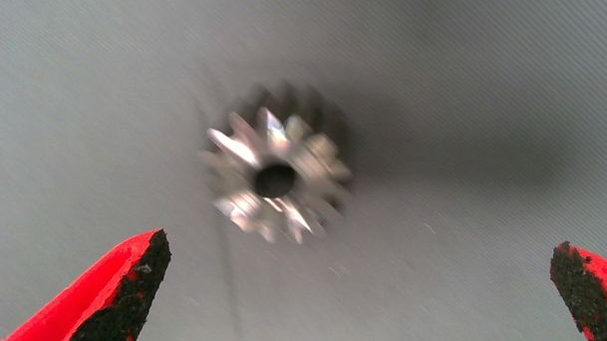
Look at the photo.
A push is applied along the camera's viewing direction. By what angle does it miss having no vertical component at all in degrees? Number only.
59
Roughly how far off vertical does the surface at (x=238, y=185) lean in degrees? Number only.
78
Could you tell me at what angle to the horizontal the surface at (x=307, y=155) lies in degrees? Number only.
18
